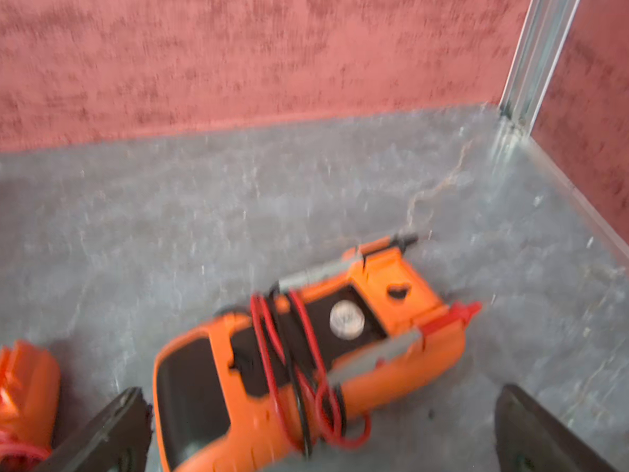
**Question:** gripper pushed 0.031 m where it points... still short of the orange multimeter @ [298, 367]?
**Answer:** Yes

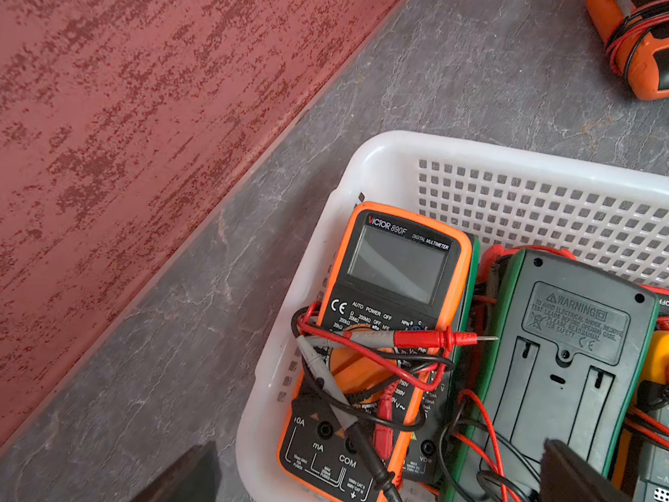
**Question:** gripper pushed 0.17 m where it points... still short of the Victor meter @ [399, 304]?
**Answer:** No

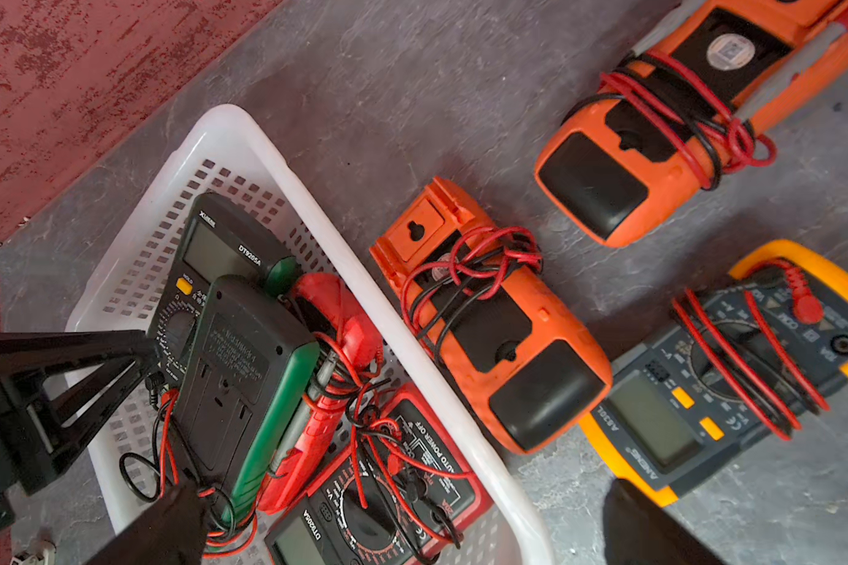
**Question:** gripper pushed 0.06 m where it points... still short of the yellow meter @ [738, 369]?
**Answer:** Yes

